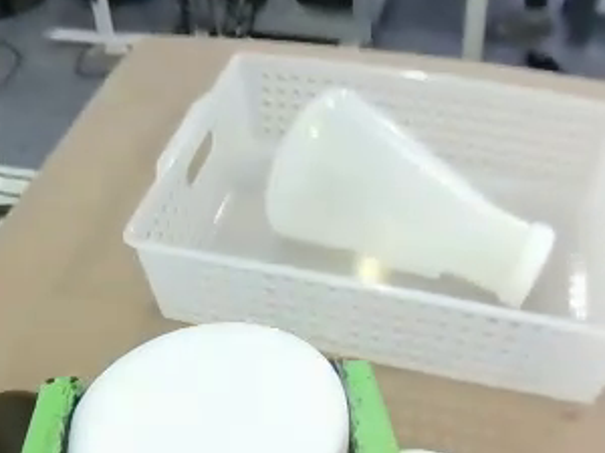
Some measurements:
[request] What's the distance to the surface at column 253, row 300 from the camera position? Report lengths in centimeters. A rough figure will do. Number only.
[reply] 40
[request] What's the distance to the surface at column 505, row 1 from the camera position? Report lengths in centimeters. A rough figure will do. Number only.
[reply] 266
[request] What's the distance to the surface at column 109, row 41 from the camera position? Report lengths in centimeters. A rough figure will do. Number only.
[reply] 250
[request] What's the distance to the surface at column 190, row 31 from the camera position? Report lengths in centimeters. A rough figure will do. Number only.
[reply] 259
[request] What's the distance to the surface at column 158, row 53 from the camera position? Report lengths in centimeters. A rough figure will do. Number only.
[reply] 70
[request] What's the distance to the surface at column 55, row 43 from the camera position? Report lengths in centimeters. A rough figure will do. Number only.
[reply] 260
